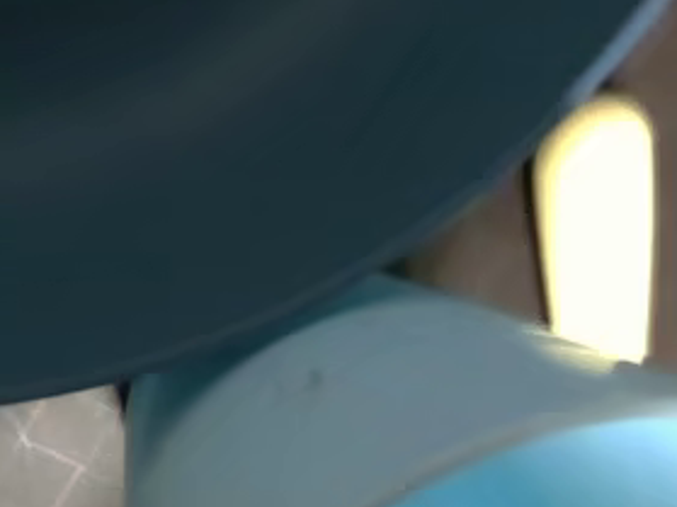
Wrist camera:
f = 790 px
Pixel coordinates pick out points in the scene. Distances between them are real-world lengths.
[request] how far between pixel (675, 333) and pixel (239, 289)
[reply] 11.7 centimeters
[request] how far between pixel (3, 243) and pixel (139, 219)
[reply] 1.8 centimeters
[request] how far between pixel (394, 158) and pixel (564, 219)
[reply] 6.5 centimeters
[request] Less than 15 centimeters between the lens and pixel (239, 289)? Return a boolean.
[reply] true
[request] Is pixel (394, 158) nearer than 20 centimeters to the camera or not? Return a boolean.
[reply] true
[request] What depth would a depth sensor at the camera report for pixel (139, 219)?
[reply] 10.0 centimeters
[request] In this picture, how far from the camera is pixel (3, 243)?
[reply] 9.6 centimeters
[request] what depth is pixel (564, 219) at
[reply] 15.4 centimeters
